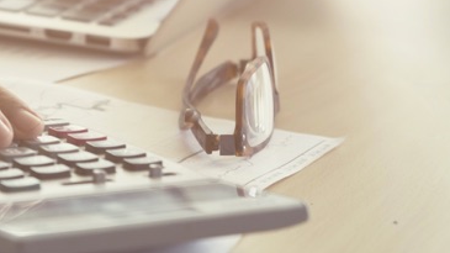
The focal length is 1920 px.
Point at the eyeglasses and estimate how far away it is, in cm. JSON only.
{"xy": [247, 95], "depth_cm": 76.6}
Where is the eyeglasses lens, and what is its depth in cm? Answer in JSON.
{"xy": [259, 103], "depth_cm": 77.6}
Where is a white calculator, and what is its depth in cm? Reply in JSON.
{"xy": [52, 194], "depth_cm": 67.1}
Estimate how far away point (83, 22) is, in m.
0.880
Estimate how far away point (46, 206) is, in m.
0.661
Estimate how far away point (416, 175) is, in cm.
76.0
